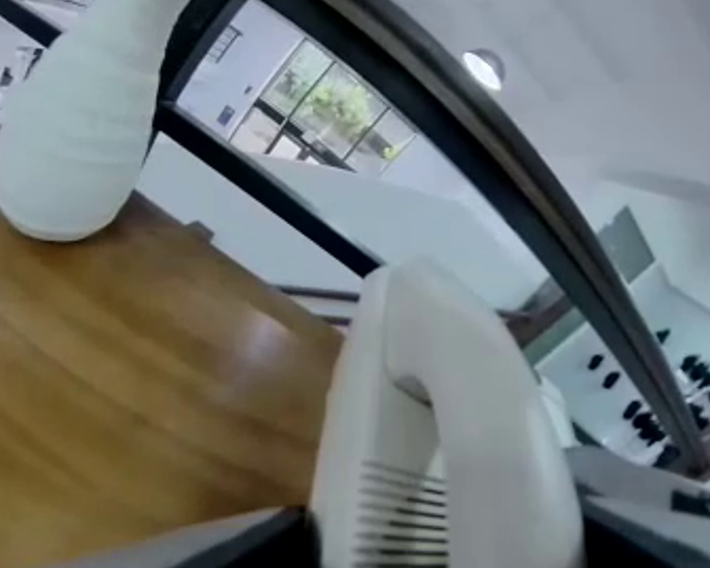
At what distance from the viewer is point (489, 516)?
0.049m

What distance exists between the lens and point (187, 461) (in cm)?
17.4

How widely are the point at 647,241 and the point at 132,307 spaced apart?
4721 mm

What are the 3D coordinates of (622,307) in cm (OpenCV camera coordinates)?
(46.0, 2.1, 43.6)

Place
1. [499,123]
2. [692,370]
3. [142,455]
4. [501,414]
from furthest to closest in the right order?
[692,370] → [499,123] → [142,455] → [501,414]

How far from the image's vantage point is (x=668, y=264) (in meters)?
3.023

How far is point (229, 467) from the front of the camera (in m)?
0.188

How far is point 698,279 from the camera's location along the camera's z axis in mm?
2766

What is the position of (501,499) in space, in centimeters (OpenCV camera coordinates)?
(2.8, 4.3, 5.0)

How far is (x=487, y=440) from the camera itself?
0.059 meters

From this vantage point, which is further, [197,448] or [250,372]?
[250,372]

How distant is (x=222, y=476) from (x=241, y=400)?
68mm

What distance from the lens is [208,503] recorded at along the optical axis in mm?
159

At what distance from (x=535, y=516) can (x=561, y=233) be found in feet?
1.525

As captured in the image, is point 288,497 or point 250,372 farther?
point 250,372

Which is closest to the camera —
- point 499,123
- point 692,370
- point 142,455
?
point 142,455

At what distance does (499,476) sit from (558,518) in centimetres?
1.6

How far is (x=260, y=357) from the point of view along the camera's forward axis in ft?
0.958

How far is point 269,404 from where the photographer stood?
0.837ft

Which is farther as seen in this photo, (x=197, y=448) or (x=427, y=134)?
(x=427, y=134)

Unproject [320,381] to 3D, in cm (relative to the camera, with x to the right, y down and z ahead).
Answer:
(-3.8, 9.8, 31.9)

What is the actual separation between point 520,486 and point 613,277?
54.0 cm

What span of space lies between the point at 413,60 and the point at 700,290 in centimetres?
498.4
